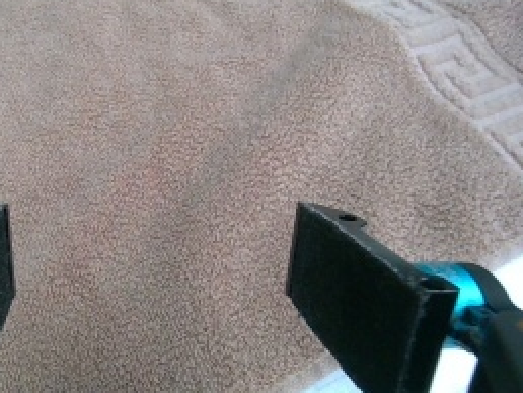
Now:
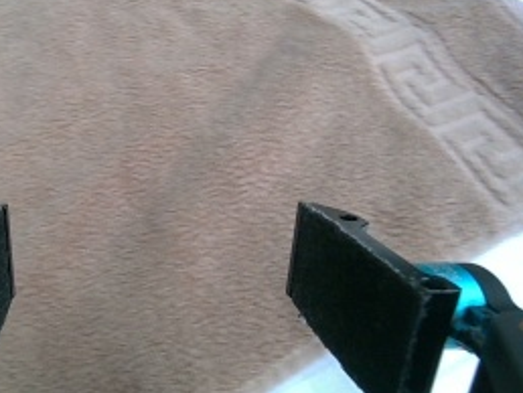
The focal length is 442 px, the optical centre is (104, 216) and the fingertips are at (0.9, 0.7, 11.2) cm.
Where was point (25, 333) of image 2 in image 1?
[58, 323]
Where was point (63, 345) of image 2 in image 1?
[94, 336]
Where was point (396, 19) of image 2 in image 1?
[433, 10]
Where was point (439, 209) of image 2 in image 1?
[484, 202]
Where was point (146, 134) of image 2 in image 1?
[179, 126]
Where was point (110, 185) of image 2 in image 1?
[142, 176]
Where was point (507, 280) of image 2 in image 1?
out of view
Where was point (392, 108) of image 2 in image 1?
[431, 100]
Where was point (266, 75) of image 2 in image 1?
[300, 67]
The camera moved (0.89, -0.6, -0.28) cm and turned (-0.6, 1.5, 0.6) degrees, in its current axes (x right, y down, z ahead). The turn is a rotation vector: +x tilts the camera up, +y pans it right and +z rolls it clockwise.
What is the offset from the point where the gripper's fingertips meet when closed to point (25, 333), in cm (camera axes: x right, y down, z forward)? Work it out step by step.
In image 1: (58, 323)
Lens distortion: small
Without the rotation = (58, 323) rotated by (0.6, -1.5, -0.6) degrees = (47, 319)
Disparity in x = 47 - 25 = 22 px
Pixels from centre = 47 - 104 = -57 px
Depth = (focal length * move right - pixels from centre * move ahead) / disparity = (442 * 0.89 - (-57) * (-0.28)) / 22 = (393.38 - 15.96) / 22 = 377.42 / 22 = 17.2 cm
Right of the camera = (x - centre x) * depth / focal length = (25 - 104) * 17.2 / 442 = -3.1 cm
Down from the camera = (y - centre y) * depth / focal length = (333 - 216) * 17.2 / 442 = 4.6 cm
Offset = (right, down, depth) - fingertips = (-3.1, 4.6, 17.2) - (0.9, 0.7, 11.2) = (-4.0, 3.9, 6.0) cm
Between the fingers? no
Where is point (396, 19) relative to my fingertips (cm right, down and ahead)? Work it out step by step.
In image 1: (433, 10)
Lens distortion: small
Without the rotation = (433, 10) rotated by (0.6, -1.5, -0.6) degrees = (415, 5)
Disparity in x = 415 - 396 = 19 px
Pixels from centre = 415 - 104 = 311 px
Depth = (focal length * move right - pixels from centre * move ahead) / disparity = (442 * 0.89 - 311 * (-0.28)) / 19 = (393.38 - (-87.08)) / 19 = 480.46 / 19 = 25.3 cm
Right of the camera ~ 16.9 cm
Down from the camera ~ -11.4 cm
Offset = (right, down, depth) - fingertips = (16.9, -11.4, 25.3) - (0.9, 0.7, 11.2) = (16.0, -12.1, 14.1) cm
Between the fingers? no
